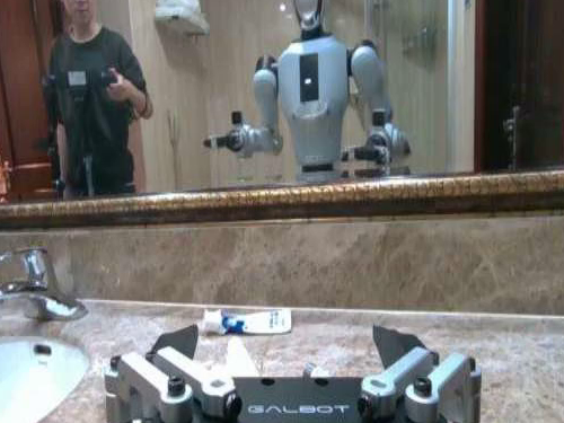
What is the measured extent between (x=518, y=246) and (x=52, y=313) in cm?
86.7

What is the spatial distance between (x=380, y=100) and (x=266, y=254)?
0.923 m

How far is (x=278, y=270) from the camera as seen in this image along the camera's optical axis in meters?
0.700

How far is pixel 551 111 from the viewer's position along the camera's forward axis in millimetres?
1230

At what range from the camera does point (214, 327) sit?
2.083ft

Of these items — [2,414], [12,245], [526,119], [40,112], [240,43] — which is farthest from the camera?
[240,43]

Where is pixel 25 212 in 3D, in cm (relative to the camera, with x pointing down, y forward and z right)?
(0.2, 80.6, -58.3)

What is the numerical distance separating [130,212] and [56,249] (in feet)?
0.732

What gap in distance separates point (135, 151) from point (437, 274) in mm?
2020

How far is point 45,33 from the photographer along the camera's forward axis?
2.129 meters

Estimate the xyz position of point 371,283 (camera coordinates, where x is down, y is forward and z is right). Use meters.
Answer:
(0.097, 0.661, 0.157)

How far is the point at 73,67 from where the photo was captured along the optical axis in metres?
1.614

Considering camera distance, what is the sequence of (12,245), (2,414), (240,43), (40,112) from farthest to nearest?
(240,43)
(40,112)
(12,245)
(2,414)

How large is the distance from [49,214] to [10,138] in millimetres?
1911

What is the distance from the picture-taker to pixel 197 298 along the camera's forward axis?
0.750m

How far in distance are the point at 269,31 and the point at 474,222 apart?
2.510 meters

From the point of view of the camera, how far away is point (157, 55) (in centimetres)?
243.7

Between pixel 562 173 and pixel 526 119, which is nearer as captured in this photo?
pixel 562 173

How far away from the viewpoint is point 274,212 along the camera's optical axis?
26.97 inches

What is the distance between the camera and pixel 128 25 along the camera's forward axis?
2118 mm

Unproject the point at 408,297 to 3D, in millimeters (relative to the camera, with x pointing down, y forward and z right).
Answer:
(112, 648, 219)

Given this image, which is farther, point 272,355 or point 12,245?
point 12,245
